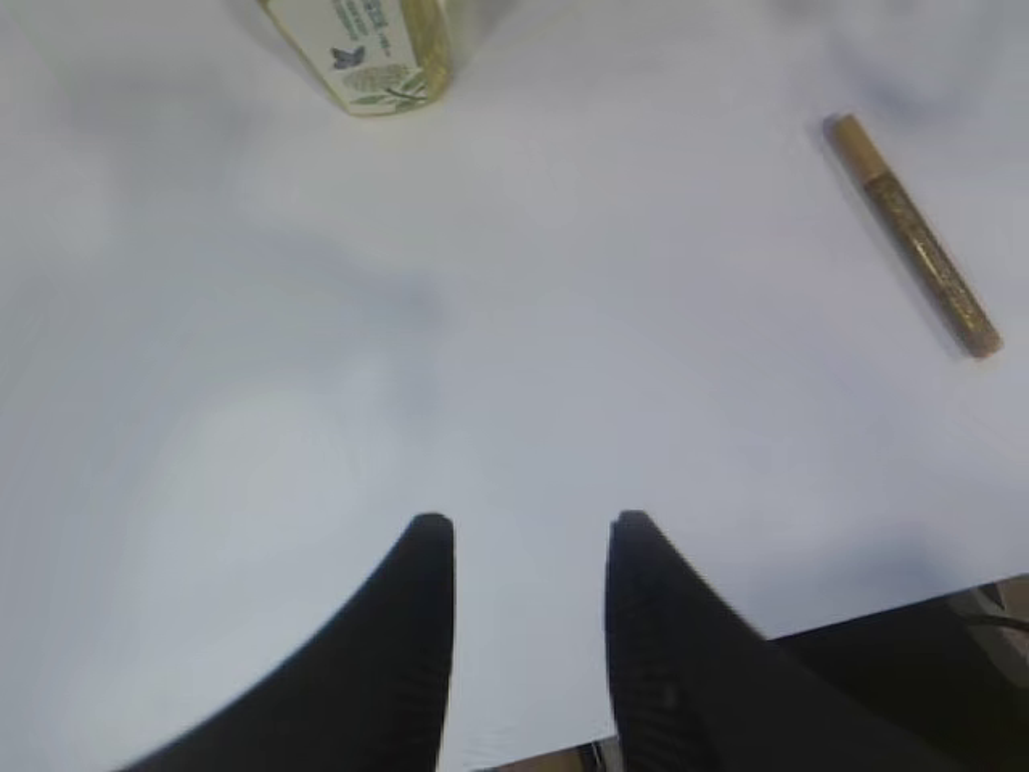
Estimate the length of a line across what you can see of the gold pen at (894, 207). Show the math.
Real span ≈ 12.7 cm
Edge pixels: (838, 120), (989, 353)
Apparent span = √((989 - 838)² + (353 - 120)²) = 278 px
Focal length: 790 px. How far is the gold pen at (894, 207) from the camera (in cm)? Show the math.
Depth = focal length · real span / apparent span = 790 · 12.7 / 278 = 36.1 cm
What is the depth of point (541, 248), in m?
0.38
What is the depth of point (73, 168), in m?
0.40
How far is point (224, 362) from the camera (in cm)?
38.7
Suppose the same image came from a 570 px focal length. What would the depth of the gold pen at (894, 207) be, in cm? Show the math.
Depth = focal length · real span / apparent span = 570 · 12.7 / 278 = 26.0 cm
